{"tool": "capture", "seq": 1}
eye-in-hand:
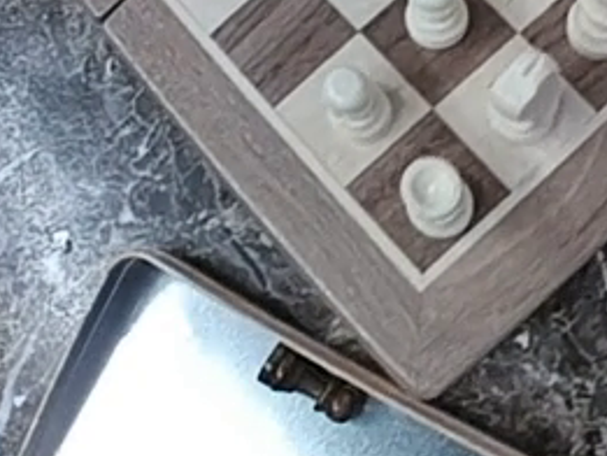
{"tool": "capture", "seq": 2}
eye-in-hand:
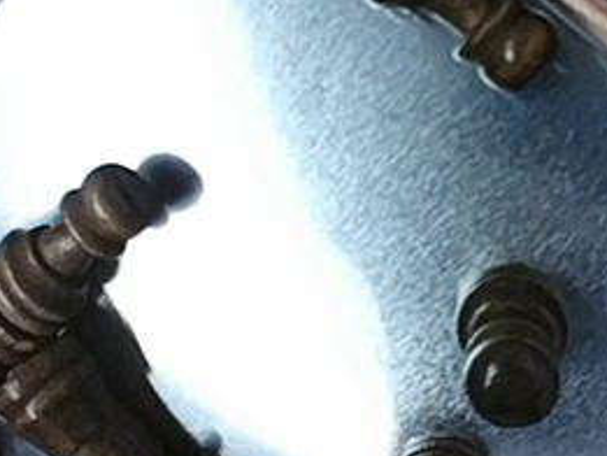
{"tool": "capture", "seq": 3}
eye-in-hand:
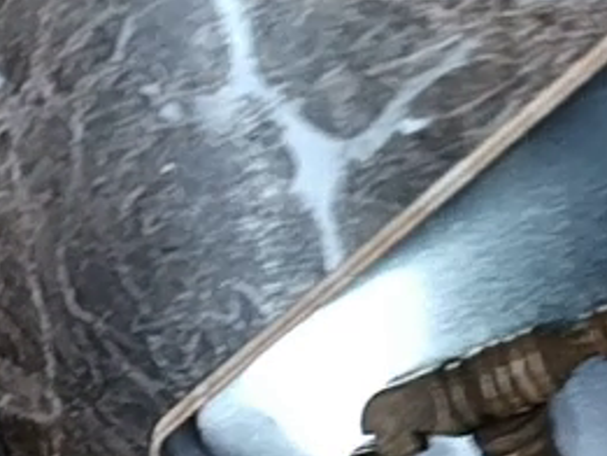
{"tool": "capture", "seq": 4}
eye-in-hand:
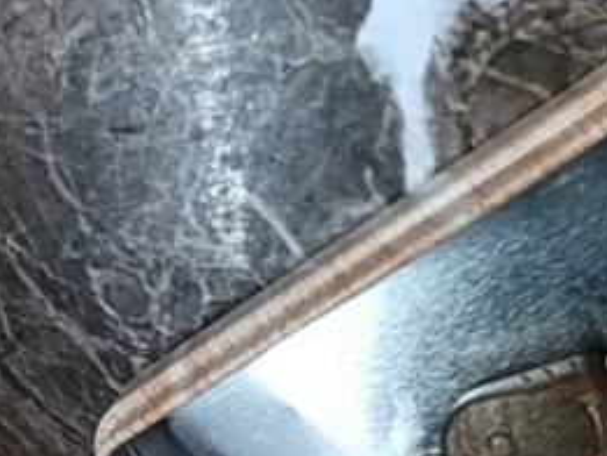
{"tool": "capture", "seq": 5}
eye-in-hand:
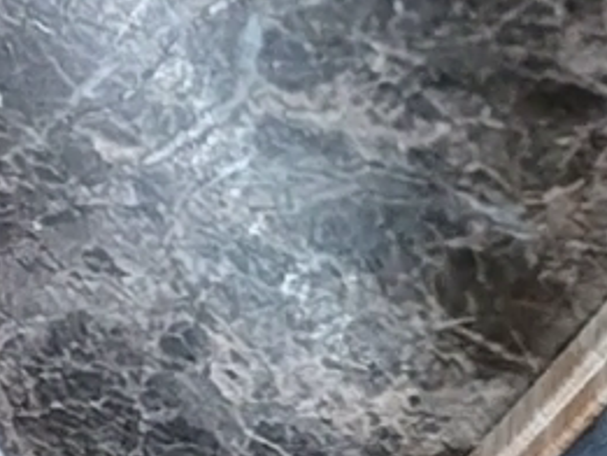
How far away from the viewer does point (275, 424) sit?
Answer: ~12 cm
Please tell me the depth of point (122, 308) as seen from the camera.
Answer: ~12 cm
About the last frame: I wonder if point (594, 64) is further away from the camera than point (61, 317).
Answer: no
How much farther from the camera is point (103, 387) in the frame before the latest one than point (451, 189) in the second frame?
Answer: 2 cm
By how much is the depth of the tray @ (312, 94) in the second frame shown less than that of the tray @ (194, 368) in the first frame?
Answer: 12 cm
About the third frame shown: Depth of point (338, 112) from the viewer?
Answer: ~18 cm
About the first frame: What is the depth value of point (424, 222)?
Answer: ~19 cm
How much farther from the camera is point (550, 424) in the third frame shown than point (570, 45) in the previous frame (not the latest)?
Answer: 8 cm
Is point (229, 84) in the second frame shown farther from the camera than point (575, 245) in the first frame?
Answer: no
